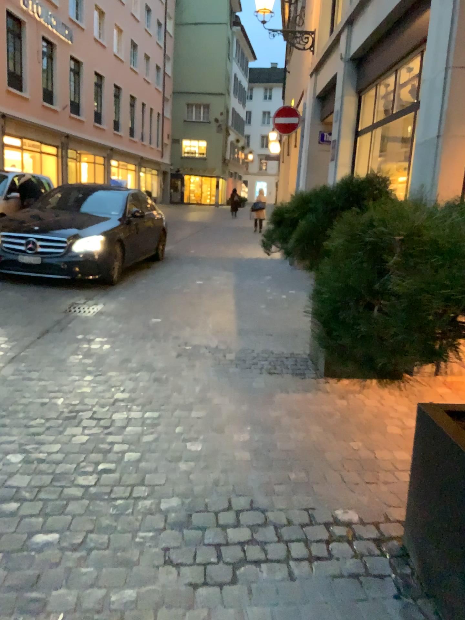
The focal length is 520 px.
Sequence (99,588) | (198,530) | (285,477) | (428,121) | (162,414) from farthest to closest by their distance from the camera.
(428,121)
(162,414)
(285,477)
(198,530)
(99,588)

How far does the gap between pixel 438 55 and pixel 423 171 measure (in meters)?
0.80

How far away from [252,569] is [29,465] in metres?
1.24

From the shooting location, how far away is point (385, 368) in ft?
4.88

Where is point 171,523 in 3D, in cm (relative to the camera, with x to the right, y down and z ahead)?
(-24, 89, 210)

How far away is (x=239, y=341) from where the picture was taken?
15.4ft

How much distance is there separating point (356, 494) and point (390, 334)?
1.31 meters

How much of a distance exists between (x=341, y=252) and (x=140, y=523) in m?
1.39

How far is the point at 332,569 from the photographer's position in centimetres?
187

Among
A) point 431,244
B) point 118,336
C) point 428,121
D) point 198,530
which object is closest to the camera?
point 431,244

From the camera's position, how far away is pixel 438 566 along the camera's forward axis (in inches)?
64.7

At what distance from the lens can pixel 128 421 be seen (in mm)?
3027

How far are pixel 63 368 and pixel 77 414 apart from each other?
2.98 ft

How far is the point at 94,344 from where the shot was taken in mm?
4570

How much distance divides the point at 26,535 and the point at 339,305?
149 cm

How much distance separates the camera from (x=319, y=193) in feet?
12.5

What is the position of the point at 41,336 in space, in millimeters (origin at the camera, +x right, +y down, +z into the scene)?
(-1750, 308, 4770)

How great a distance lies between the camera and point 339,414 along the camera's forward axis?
126 inches

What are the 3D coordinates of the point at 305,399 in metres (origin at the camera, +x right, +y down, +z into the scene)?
(0.49, 0.64, 3.42)

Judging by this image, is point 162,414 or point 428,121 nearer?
point 162,414

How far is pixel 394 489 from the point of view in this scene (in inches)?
93.8

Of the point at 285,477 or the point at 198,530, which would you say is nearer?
the point at 198,530

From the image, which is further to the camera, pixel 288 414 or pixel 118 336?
pixel 118 336
